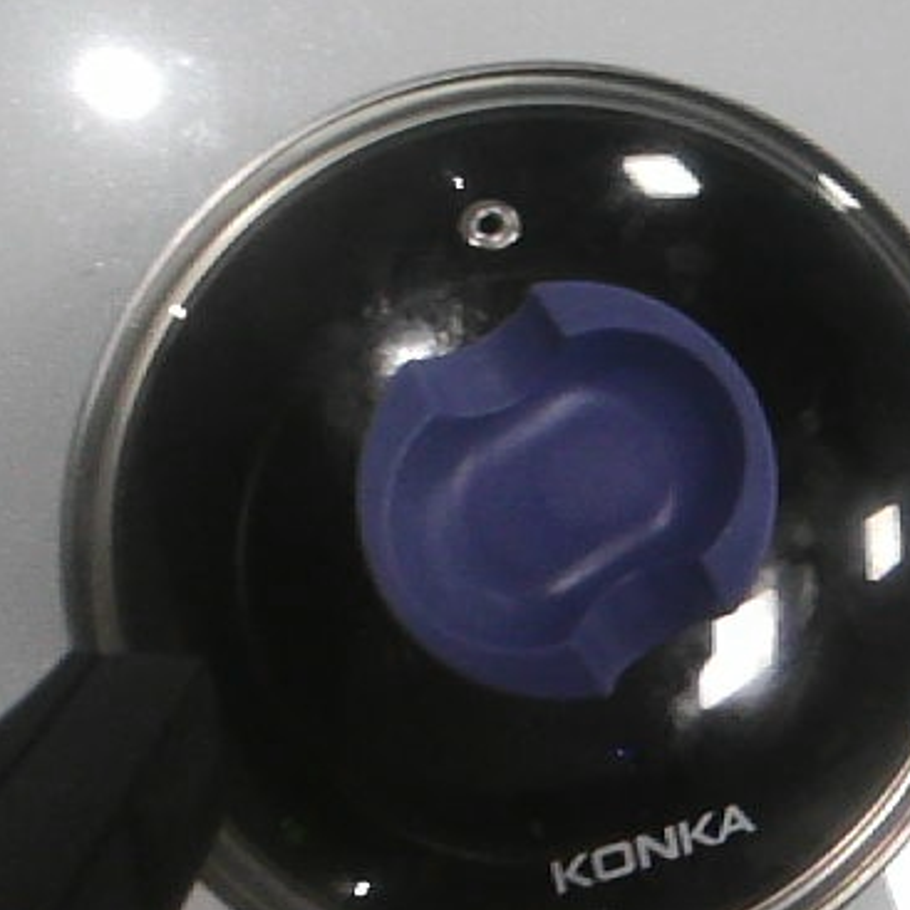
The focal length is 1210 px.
Ignore everything else; how wide is the blue knob, in m? Tell me briefly. About 0.062 meters.
Estimate the distance from the camera to the blue knob. (in m) Tell me briefly. 0.181 meters from the camera.
